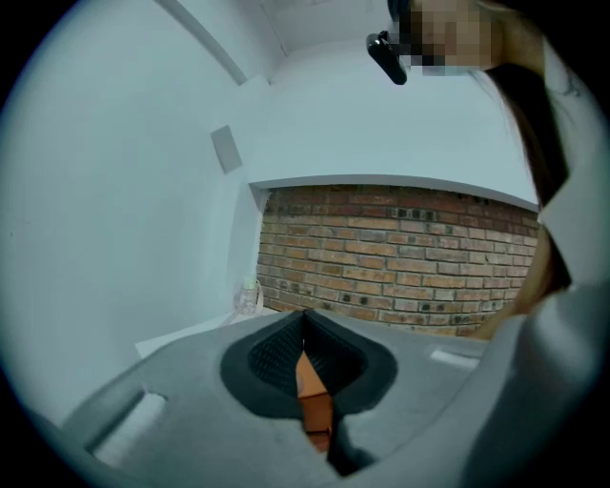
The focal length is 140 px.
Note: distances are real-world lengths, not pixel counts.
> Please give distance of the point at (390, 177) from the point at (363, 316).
614 millimeters
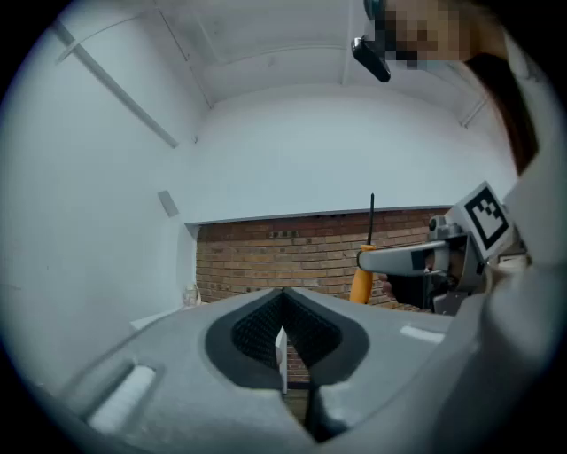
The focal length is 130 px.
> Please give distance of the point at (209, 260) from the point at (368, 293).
1174 millimeters
